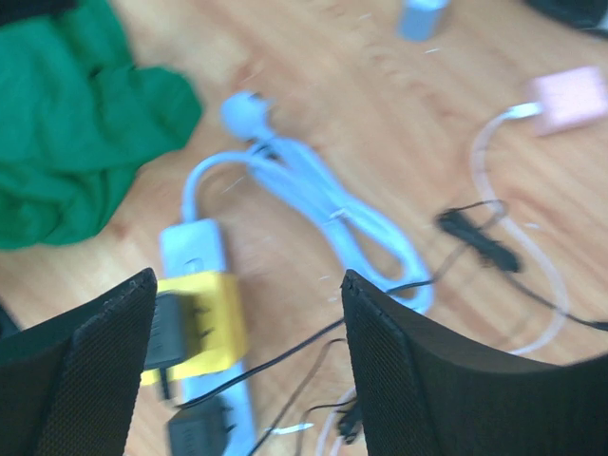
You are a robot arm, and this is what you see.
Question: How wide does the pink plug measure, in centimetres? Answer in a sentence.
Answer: To grasp the pink plug, the gripper must open about 4.7 centimeters.

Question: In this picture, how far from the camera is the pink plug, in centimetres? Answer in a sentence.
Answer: In this image, the depth of the pink plug is roughly 29.6 centimeters.

